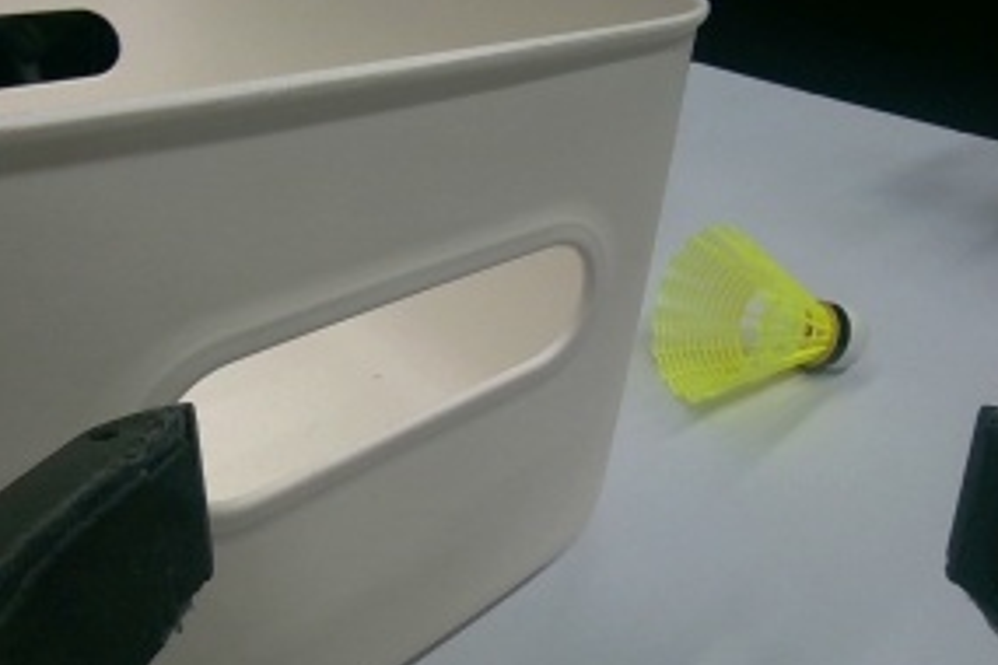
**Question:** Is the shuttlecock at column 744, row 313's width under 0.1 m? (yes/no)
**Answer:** Yes

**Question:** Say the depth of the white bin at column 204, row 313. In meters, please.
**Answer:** 0.10

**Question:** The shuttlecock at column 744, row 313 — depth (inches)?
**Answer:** 12

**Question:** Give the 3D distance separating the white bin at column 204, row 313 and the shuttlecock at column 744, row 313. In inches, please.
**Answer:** 9

